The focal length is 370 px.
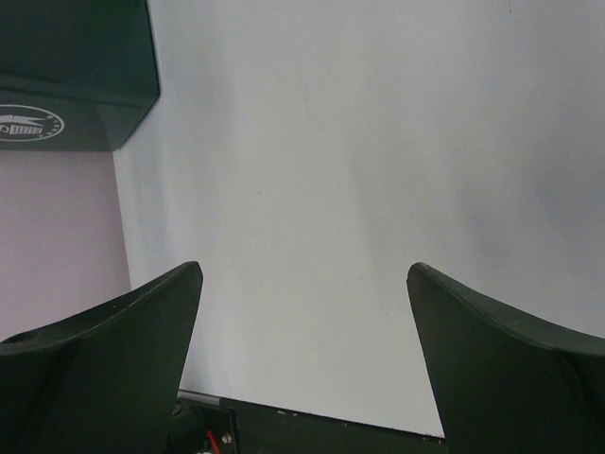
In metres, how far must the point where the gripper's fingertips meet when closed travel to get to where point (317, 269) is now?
0.225

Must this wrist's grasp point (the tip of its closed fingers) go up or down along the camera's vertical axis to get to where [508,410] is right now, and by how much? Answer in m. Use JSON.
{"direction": "down", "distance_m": 0.020}

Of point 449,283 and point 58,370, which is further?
point 449,283

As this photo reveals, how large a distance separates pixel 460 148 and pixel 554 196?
6.8cm

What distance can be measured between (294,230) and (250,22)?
251 millimetres

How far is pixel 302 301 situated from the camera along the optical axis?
0.393 meters

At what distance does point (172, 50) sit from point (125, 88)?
97 mm

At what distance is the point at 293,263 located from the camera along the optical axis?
0.399 meters

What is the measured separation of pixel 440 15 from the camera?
10.40 inches

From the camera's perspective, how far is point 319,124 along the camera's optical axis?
1.176 feet

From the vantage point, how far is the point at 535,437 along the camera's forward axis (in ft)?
0.228

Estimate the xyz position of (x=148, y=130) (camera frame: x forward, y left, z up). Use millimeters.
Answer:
(670, 288, 181)

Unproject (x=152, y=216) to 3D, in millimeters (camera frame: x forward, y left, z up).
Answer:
(681, 285, 24)

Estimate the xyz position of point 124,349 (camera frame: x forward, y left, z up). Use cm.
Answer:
(9.0, 4.5, -2.9)

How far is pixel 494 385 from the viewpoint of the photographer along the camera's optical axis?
8.0 cm

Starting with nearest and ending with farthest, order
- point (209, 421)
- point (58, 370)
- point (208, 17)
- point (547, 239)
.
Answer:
1. point (58, 370)
2. point (547, 239)
3. point (208, 17)
4. point (209, 421)

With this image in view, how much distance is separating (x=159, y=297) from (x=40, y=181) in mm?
846

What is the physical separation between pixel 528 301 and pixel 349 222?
0.156m

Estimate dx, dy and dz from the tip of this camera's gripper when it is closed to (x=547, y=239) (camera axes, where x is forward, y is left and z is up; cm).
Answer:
(7.6, -15.0, 1.0)

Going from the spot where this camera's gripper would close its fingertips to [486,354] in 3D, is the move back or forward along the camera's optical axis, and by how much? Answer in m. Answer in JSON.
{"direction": "back", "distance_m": 0.066}

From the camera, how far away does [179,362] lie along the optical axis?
5.00 inches

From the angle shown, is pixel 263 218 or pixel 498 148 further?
pixel 263 218

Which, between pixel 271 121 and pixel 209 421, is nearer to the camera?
pixel 271 121

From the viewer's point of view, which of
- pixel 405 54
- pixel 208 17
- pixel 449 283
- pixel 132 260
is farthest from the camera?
pixel 132 260

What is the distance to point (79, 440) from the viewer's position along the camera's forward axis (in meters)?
0.076

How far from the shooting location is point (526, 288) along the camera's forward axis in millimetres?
236

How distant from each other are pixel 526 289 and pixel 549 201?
5.8 cm
